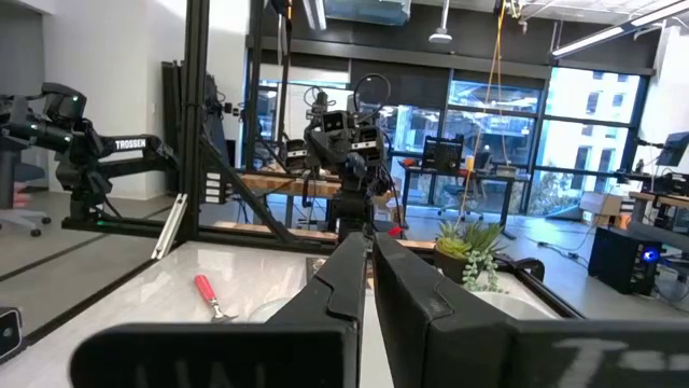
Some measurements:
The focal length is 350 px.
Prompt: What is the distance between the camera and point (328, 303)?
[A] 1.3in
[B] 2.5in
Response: B

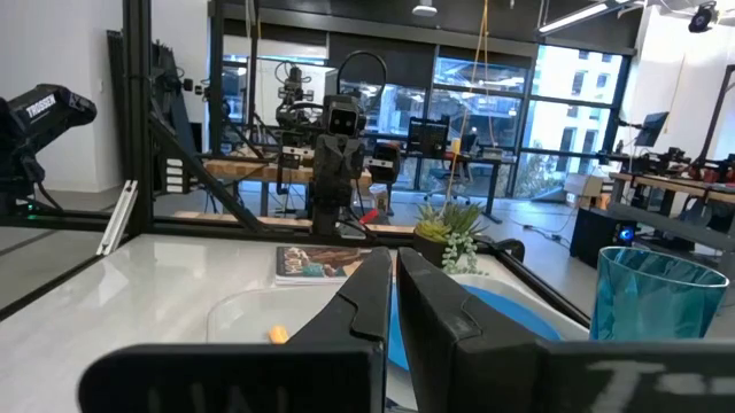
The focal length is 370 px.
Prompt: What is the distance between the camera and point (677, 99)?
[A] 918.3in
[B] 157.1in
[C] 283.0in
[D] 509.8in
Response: B

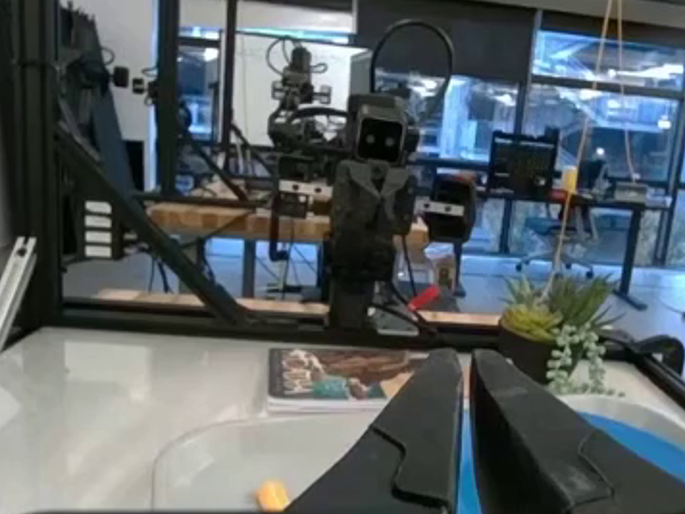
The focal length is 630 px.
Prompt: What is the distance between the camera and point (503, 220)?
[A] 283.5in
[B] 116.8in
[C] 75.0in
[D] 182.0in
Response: D

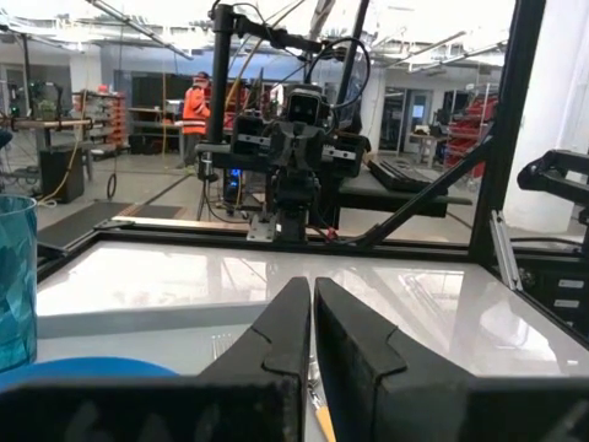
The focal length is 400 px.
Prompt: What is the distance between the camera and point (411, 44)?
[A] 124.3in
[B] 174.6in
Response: B

